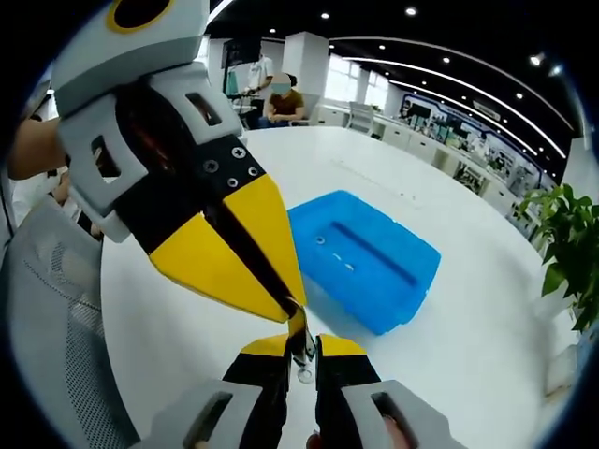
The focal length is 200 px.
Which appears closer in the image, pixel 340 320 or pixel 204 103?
pixel 204 103

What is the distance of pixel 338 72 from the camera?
344.7cm

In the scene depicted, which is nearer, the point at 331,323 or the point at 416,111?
the point at 331,323

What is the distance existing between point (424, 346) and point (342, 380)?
174mm

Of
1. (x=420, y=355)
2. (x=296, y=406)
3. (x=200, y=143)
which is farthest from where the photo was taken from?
(x=420, y=355)

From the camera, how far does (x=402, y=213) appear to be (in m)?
0.36

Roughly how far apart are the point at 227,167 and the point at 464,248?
1.445 feet

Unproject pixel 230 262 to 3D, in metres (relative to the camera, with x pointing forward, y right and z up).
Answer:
(0.058, -0.022, -0.008)

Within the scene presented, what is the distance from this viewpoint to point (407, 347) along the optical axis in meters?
0.16

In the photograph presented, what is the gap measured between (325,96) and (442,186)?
4.34 meters

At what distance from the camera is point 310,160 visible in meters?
0.51

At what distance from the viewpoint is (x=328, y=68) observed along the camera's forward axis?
126.71 inches

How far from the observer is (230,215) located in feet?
0.20

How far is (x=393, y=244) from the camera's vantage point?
24.3 cm

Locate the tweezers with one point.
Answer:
[301, 359]

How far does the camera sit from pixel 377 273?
235mm

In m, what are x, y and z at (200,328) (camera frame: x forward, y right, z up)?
(0.157, -0.098, -0.089)

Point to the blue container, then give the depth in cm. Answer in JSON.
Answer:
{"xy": [374, 263], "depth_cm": 24.8}

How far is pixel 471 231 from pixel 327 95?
4.66 metres
